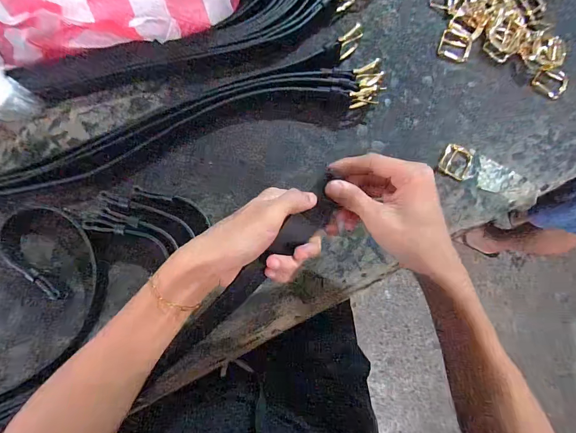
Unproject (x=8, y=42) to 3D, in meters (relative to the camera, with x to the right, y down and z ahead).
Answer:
(-0.348, -0.216, 0.416)

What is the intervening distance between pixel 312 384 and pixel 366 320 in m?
0.80

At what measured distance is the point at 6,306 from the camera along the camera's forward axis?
39.0 cm

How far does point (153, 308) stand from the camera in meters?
0.26

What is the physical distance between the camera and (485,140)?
44.5cm

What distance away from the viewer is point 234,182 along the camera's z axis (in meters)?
0.43

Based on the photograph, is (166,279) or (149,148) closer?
(166,279)

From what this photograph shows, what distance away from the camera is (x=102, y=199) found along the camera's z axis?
392 millimetres

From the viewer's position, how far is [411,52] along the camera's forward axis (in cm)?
47.2

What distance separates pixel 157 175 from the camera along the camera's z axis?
40.5 cm

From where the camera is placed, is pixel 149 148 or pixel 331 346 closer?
pixel 149 148

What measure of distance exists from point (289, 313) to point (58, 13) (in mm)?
444

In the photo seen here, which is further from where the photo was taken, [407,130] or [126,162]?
[407,130]

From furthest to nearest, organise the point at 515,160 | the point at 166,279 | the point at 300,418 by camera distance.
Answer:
the point at 515,160 > the point at 300,418 > the point at 166,279

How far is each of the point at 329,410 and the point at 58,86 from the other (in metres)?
0.53

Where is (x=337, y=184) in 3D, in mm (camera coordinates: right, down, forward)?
(43, -28, 290)

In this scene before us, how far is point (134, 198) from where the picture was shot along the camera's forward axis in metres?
0.40

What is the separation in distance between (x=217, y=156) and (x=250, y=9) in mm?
202

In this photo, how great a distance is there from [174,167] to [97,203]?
97 millimetres

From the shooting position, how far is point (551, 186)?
442 millimetres

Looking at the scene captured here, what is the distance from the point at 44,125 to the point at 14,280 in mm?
198

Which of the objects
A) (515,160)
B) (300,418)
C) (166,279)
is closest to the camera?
(166,279)

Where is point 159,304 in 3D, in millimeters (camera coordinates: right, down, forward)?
(-102, 70, 264)
